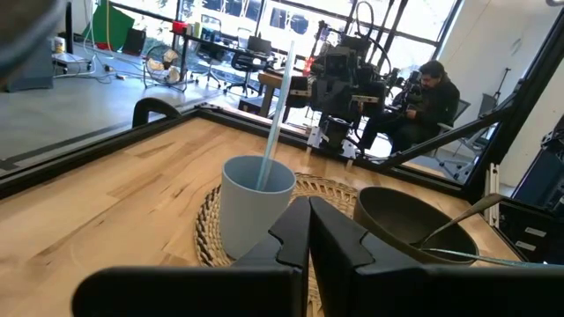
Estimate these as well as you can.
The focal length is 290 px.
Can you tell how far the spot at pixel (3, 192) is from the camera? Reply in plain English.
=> The spot at pixel (3, 192) sits about 1ft away.
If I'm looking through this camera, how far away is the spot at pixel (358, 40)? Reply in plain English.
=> It's 2ft away.
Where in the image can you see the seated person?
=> (426, 96)
